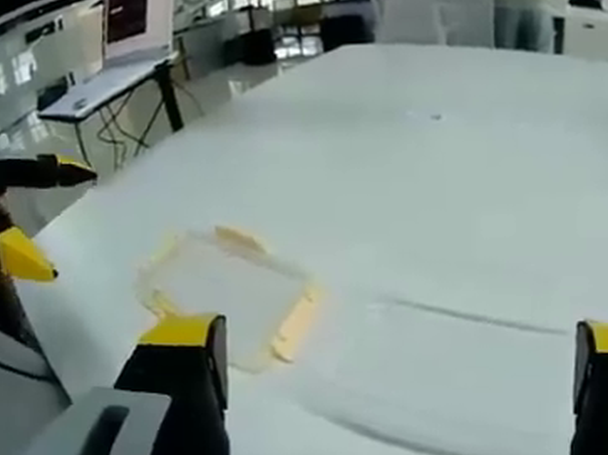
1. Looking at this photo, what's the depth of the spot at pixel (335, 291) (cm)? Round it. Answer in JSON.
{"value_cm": 30}
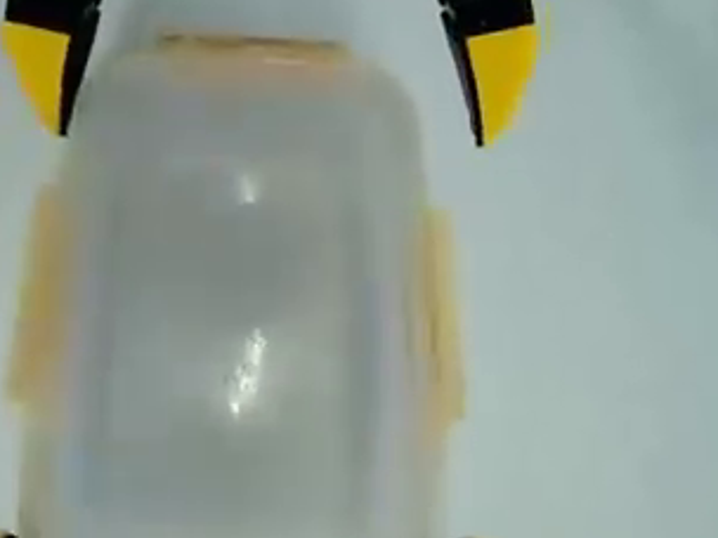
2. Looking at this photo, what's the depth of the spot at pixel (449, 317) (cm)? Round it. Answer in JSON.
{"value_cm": 22}
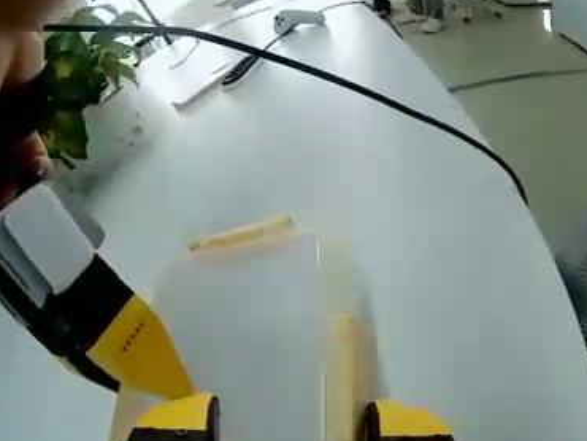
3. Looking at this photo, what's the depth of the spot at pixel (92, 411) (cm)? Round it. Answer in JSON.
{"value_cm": 23}
